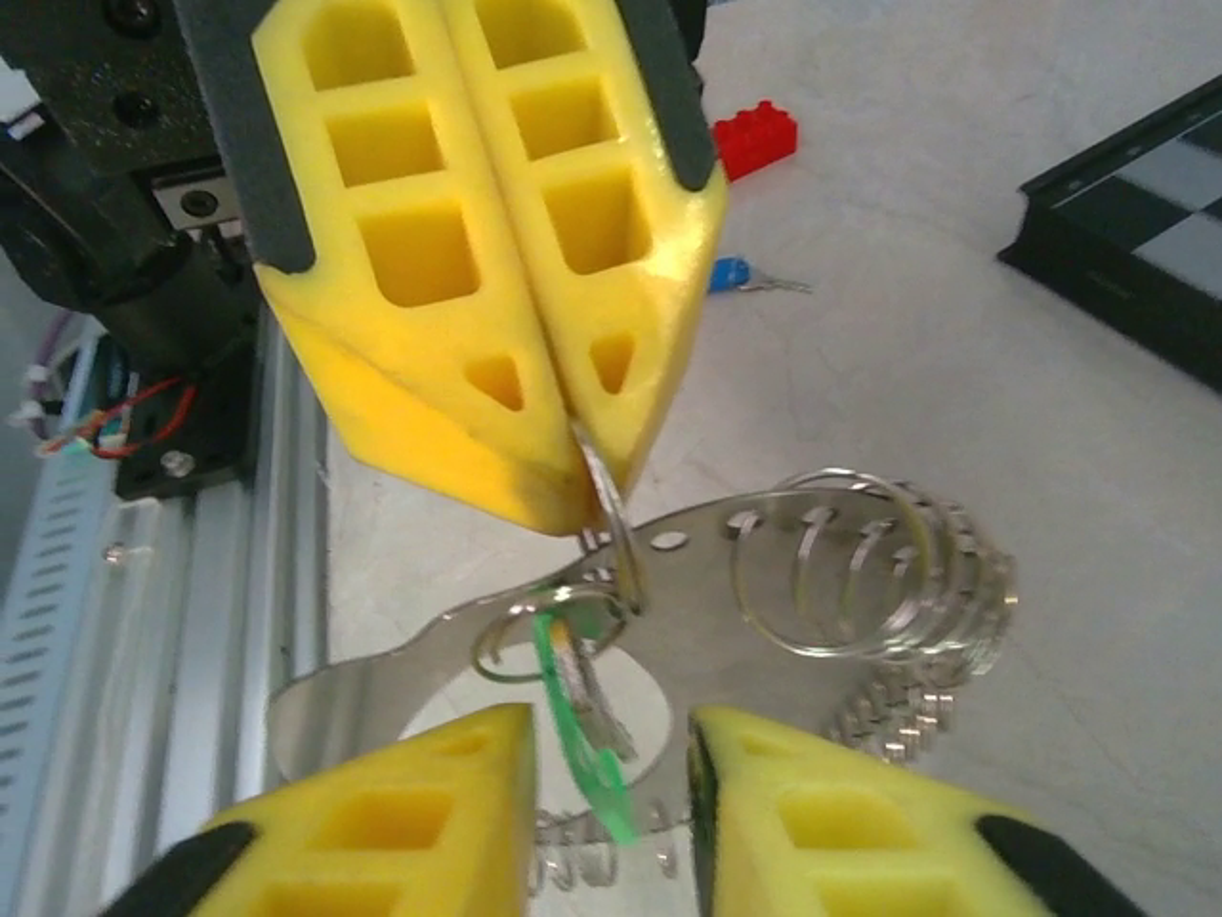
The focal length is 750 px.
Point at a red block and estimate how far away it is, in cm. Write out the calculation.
Pixel: (757, 138)
Edges: (745, 110), (768, 163)
Span in pixels = sqrt((768 - 745)**2 + (163 - 110)**2) = 58 px
Real span ~ 3.4 cm
Distance = focal length * real span / span in pixels = 750 * 3.4 / 58 = 44.0 cm
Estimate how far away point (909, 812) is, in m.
0.065
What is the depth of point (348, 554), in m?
0.334
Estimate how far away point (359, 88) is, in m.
0.077
